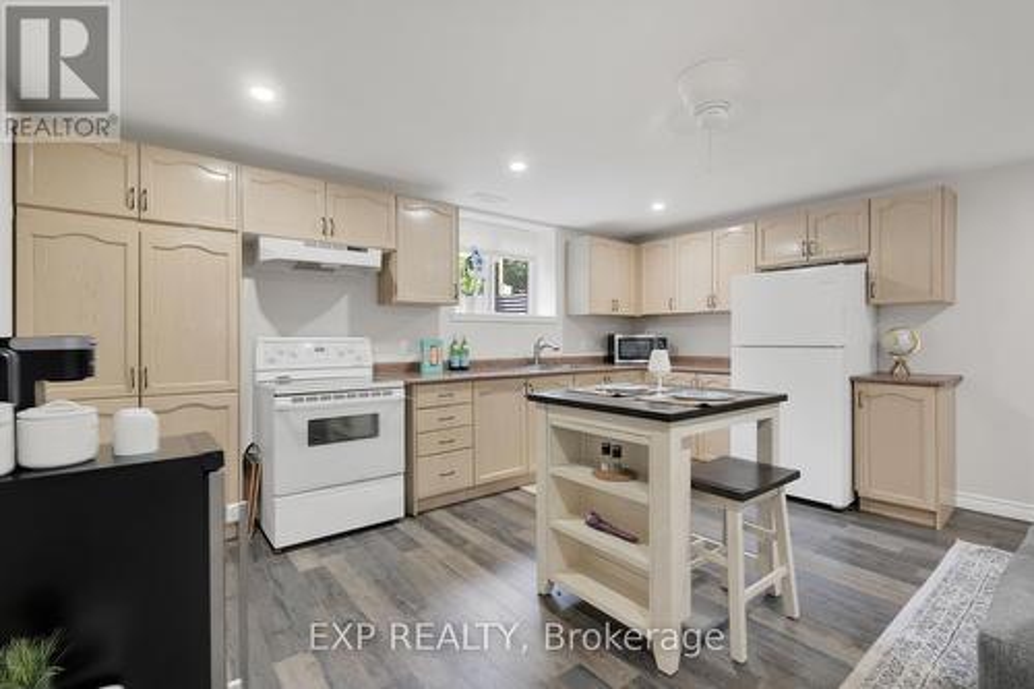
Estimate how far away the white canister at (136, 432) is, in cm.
101.1
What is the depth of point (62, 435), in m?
0.900
